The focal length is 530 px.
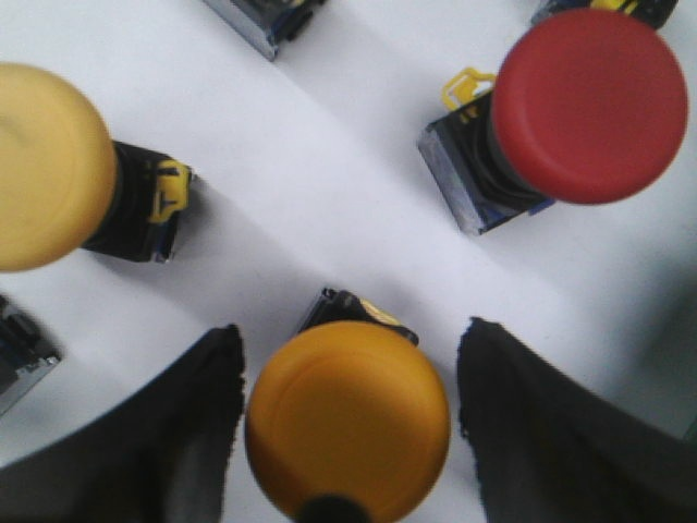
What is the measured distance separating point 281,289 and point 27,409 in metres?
0.085

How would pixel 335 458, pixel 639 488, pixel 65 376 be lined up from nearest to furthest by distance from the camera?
pixel 639 488
pixel 335 458
pixel 65 376

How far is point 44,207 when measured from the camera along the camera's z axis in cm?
9.6

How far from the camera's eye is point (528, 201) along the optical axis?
0.140 m

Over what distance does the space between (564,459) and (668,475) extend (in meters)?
0.015

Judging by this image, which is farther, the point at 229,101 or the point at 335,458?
the point at 229,101

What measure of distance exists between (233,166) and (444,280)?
0.078 metres

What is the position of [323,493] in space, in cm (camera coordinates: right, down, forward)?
(-0.5, 4.6, 9.6)

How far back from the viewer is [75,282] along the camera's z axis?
16.8cm

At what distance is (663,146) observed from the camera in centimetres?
10.5

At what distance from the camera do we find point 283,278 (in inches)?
6.77

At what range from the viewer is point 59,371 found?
166 millimetres

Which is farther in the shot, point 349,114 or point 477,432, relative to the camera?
point 349,114

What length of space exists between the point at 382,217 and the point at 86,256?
0.310 feet

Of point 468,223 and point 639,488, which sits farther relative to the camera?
point 468,223

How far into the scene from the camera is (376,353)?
0.099 meters

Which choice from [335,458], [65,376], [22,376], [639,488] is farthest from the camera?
[65,376]

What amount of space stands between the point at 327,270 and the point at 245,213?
32 millimetres

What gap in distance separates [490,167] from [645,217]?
0.083 metres

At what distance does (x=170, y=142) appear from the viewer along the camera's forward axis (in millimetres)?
172

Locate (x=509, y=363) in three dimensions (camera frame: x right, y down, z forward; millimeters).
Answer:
(30, 23, 99)

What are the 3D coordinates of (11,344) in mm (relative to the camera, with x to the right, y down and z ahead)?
(-92, 29, 147)

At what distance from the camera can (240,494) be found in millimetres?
168
